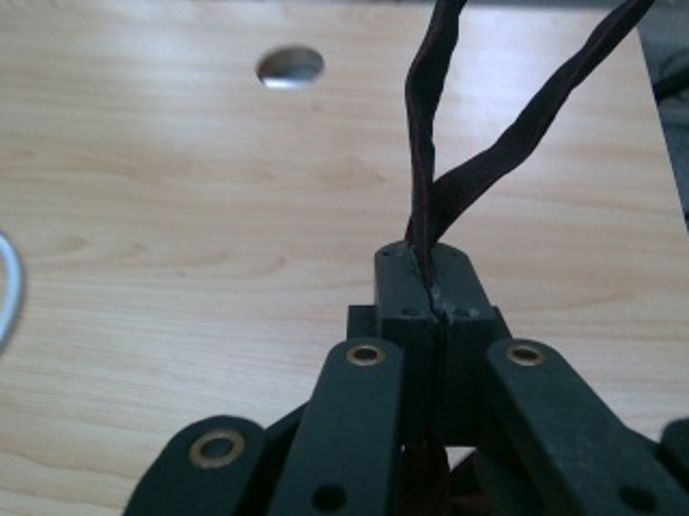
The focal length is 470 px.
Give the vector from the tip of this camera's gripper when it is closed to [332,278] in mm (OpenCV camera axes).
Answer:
(-23, 2, 134)

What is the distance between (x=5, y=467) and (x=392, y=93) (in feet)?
0.954

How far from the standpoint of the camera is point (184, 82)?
1.123 ft

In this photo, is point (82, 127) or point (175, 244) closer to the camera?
point (175, 244)

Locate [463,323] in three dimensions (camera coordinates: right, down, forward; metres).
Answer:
(0.021, 0.011, 0.080)

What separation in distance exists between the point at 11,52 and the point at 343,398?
448 millimetres

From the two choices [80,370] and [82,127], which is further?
[82,127]

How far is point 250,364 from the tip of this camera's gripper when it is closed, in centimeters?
13.7

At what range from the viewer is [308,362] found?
22.3 centimetres

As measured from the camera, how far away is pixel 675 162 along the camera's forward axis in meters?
1.065

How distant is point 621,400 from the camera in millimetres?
196

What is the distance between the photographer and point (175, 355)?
0.762 ft

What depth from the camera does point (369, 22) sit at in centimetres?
36.2

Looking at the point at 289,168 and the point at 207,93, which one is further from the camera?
the point at 207,93

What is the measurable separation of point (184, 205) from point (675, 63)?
4.865 feet

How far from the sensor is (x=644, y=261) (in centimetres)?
22.9

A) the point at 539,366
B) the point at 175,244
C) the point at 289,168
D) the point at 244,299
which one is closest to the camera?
the point at 539,366

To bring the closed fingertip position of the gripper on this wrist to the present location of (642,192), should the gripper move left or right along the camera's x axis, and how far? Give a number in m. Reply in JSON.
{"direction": "right", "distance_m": 0.151}

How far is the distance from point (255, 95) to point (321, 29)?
3.39 inches

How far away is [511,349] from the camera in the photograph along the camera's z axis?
0.074 meters

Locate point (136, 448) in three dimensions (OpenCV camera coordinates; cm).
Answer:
(-9.1, 8.4, 21.2)

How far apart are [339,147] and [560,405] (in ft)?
0.827

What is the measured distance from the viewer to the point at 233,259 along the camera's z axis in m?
0.258

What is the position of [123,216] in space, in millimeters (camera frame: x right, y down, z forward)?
(-128, -24, 282)

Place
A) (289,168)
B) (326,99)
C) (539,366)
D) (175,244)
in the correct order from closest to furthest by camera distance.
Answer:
(539,366), (175,244), (289,168), (326,99)

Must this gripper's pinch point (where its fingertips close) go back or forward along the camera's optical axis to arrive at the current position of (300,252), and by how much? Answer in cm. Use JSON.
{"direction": "forward", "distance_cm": 14.5}

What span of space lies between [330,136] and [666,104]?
1252 mm
